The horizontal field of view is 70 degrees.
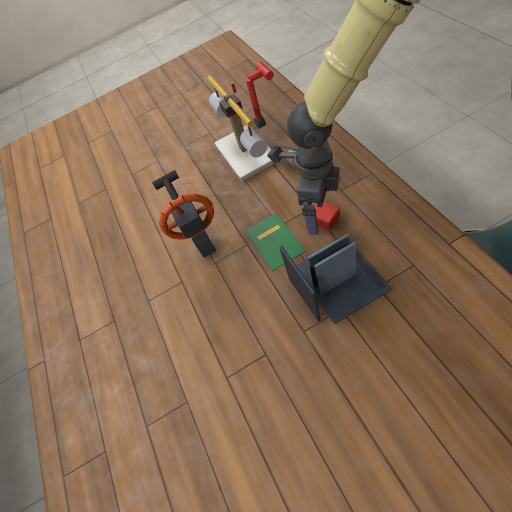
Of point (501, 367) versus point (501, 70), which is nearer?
point (501, 367)

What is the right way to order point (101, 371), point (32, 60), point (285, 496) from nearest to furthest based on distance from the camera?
point (285, 496) → point (101, 371) → point (32, 60)

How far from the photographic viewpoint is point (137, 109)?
1.288 m

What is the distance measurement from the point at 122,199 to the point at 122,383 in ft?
1.753

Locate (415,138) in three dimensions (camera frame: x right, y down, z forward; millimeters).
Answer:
(879, -648, 2018)

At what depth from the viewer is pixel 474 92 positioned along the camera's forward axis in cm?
209.8

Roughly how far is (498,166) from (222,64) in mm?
1429

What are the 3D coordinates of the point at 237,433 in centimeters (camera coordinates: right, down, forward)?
(-3.4, 32.7, 67.4)

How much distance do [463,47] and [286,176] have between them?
2.133 metres

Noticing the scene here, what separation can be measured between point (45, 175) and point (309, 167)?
0.966 meters

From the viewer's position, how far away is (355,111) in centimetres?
223.1

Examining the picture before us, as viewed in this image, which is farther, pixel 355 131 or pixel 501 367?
pixel 355 131

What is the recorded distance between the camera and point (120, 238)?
98.9cm

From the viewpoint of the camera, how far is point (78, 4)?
124.82 inches

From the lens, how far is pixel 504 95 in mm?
2037

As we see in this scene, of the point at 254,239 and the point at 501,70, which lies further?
the point at 501,70

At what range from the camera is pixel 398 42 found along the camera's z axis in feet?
8.155

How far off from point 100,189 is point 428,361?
0.985 metres

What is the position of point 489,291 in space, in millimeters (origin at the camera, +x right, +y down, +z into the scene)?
(450, 68, 706)

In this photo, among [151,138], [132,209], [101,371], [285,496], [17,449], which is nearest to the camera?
[285,496]

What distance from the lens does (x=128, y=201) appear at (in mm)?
1056

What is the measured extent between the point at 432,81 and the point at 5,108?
11.224 feet

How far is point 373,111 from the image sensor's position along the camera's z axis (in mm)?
2197
